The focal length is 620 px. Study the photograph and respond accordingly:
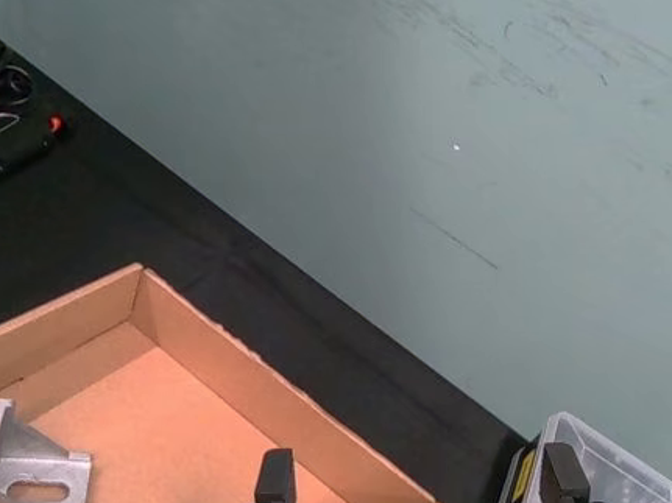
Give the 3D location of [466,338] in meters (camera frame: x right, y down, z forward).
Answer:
(0.155, 0.103, 0.719)

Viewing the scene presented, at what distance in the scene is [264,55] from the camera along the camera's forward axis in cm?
72.6

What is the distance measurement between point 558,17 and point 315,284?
33.9 cm

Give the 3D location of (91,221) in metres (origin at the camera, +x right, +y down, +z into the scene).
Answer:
(-0.156, -0.019, 0.400)

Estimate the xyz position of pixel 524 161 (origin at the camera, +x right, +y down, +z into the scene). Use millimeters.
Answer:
(190, -91, 608)

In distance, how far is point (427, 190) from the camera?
2.215ft

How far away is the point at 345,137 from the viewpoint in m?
0.708

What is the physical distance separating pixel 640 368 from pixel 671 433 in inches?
3.18

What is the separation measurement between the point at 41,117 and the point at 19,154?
1.57 inches

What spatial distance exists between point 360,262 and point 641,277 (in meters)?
0.321

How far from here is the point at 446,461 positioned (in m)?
0.362

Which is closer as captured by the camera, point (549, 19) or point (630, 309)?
point (549, 19)

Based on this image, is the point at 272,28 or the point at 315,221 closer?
the point at 272,28

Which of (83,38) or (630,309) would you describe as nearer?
(630,309)

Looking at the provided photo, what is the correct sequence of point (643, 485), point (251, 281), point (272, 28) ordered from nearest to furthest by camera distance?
point (643, 485) → point (251, 281) → point (272, 28)

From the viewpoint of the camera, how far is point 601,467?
0.336 meters

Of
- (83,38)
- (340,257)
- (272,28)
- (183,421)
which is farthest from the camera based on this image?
(83,38)

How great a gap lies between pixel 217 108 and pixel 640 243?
52.4cm

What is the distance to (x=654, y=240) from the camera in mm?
567

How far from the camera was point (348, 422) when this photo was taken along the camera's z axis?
0.356 meters

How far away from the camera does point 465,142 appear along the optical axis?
633mm

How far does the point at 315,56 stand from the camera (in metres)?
0.690

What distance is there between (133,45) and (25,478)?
0.695 metres
